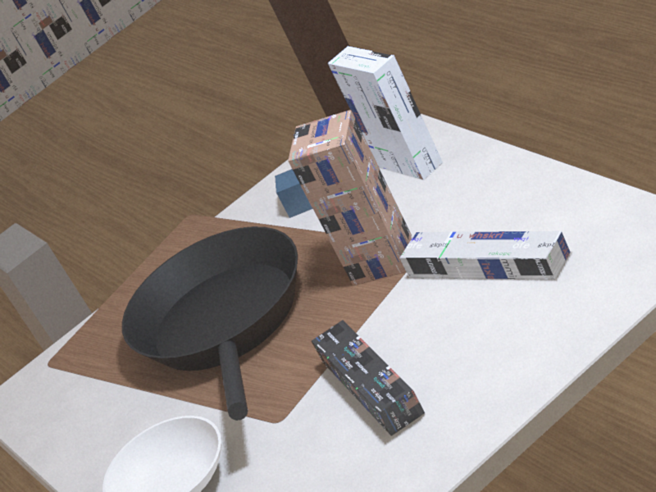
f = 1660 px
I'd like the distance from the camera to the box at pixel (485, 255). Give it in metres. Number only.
1.88
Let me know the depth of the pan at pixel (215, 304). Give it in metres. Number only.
2.08
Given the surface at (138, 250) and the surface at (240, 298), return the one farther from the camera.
surface at (138, 250)
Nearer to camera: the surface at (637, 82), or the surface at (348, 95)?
surface at (348, 95)
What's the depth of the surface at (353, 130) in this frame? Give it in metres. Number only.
1.92
